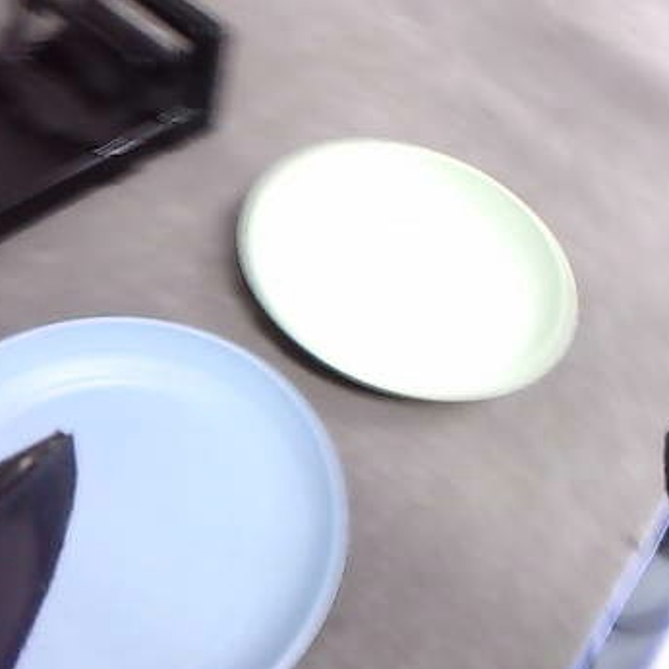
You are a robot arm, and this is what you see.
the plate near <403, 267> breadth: 8.4 inches.
